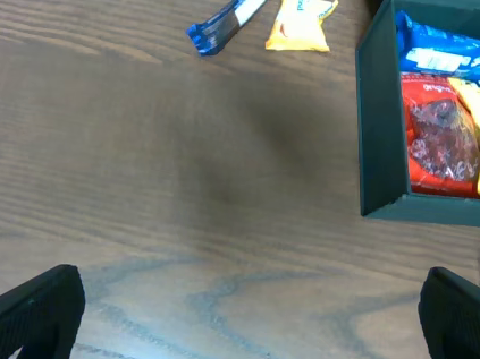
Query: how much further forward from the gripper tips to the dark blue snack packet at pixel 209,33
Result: Around 30.0 cm
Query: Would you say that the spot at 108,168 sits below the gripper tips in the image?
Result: Nope
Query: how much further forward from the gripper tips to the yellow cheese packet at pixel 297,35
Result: Around 31.0 cm
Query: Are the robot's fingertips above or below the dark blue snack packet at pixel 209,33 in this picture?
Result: Below
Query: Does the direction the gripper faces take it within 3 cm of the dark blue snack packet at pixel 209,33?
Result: Nope
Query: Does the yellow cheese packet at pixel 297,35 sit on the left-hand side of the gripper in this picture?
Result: Nope
